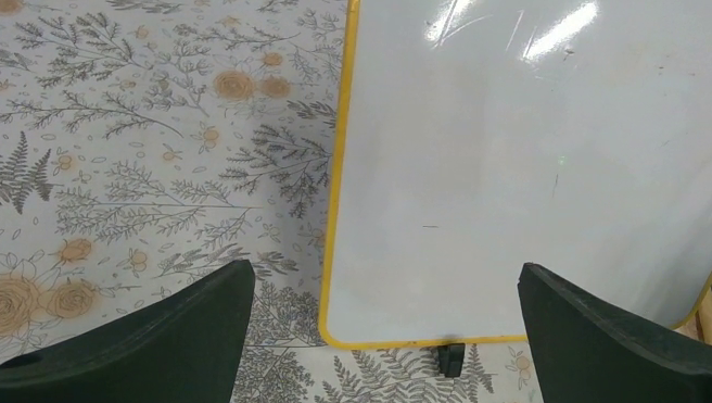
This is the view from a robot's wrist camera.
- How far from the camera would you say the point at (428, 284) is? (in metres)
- 0.334 metres
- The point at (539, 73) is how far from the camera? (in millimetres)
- 277 millimetres
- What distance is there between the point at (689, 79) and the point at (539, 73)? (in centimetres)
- 11.3 centimetres
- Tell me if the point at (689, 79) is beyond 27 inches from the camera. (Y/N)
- N
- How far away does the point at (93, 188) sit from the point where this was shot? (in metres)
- 0.396 metres
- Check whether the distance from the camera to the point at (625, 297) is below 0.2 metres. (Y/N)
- N
